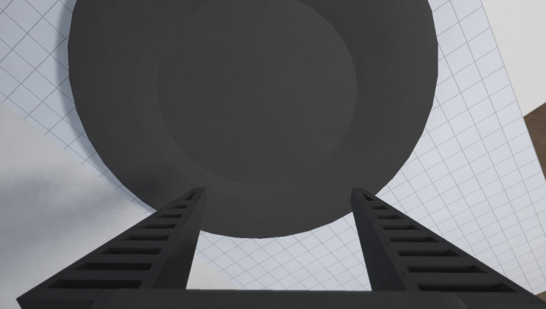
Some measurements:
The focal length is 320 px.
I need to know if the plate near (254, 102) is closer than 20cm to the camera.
no
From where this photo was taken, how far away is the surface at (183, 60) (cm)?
22.3cm from the camera.
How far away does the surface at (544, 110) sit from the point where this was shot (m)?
Its depth is about 0.646m.
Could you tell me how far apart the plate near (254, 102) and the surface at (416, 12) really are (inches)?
Best guess: 4.9in.
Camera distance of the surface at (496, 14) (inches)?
Depth: 8.7in.
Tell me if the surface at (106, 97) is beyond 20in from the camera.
no
